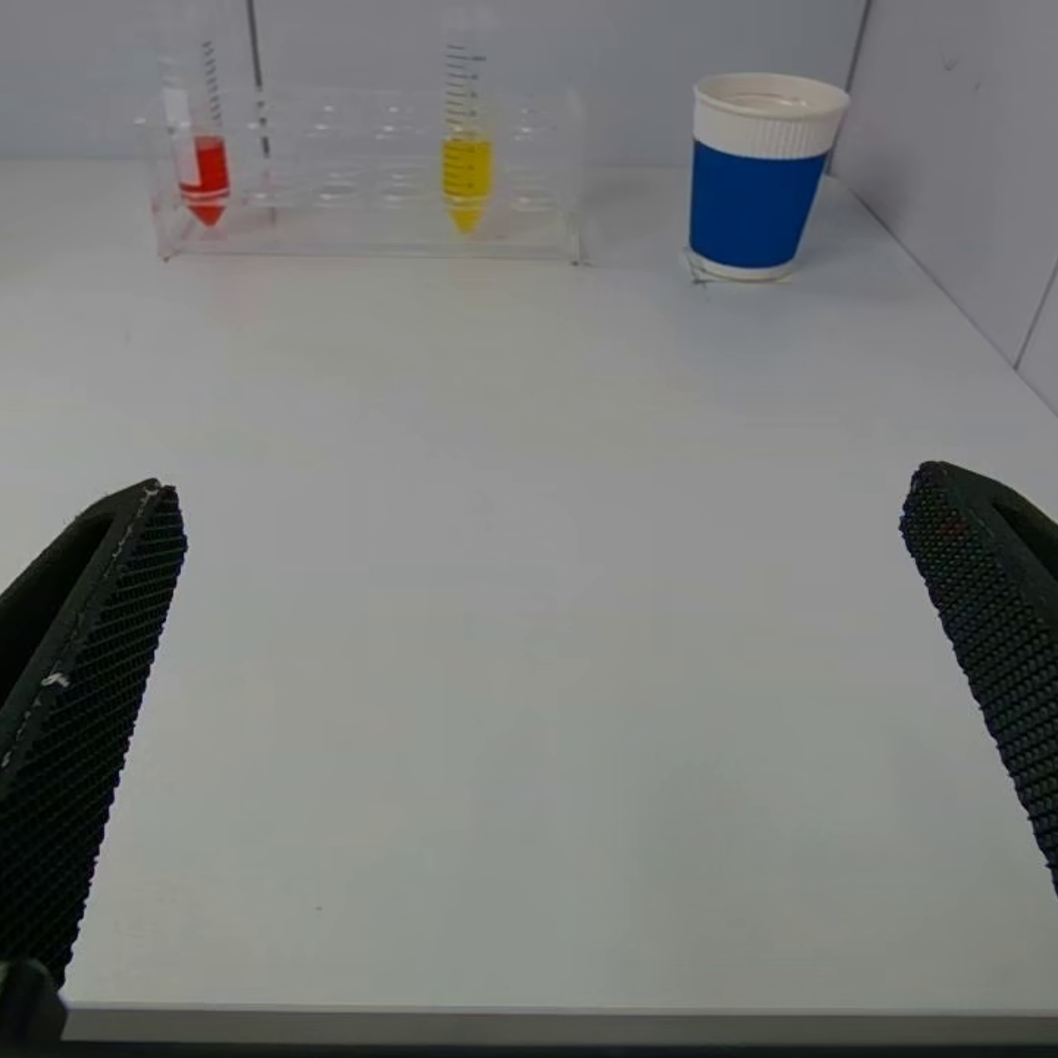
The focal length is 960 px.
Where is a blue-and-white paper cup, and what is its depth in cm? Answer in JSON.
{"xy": [766, 119], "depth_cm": 46.0}
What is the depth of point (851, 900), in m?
0.236
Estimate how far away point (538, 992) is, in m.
0.216
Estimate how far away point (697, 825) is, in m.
0.252
